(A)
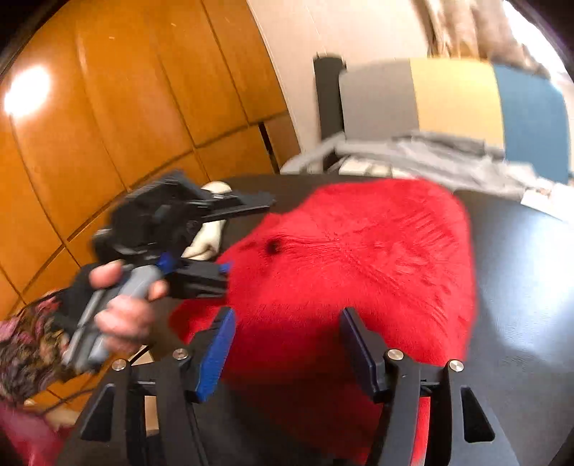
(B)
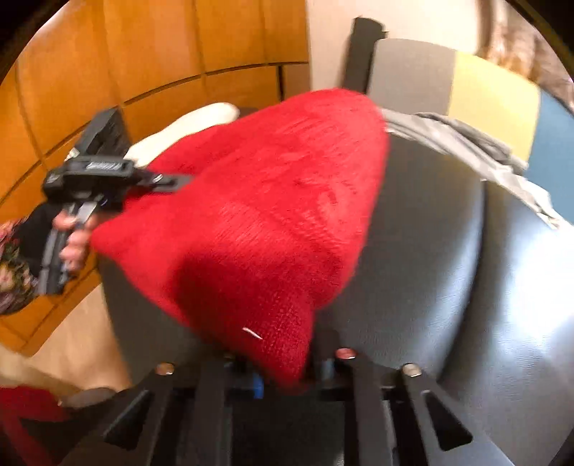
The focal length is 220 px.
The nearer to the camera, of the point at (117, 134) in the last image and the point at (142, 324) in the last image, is the point at (142, 324) in the last image.
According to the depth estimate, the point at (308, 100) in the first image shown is 47.9 in from the camera.
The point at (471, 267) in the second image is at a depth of 5.8 in.
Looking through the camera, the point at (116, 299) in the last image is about 6.0 in away.
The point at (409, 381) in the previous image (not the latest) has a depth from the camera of 2.2 in.
